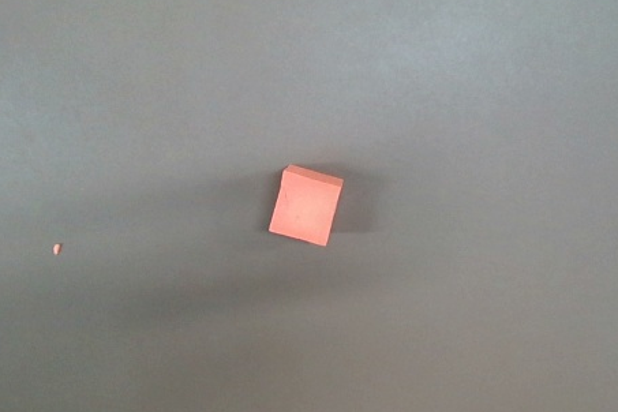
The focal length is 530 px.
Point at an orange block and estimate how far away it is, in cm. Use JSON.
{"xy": [307, 199], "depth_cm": 51.8}
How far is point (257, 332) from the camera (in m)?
0.616
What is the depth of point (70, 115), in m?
0.547
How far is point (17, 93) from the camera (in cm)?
54.0
